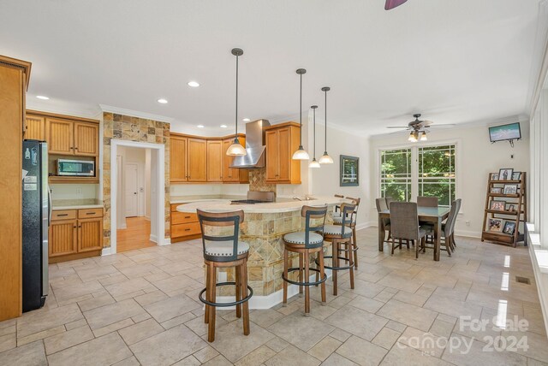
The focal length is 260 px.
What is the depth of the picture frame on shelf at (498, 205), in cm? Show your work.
Opposite edges: (489, 205), (505, 205)
Actual size ≈ 33.4 cm
Size in pixels = 505 - 489 = 16 px
Distance = focal length × actual size / size in pixels = 260 × 33.4 / 16 = 542.8 cm
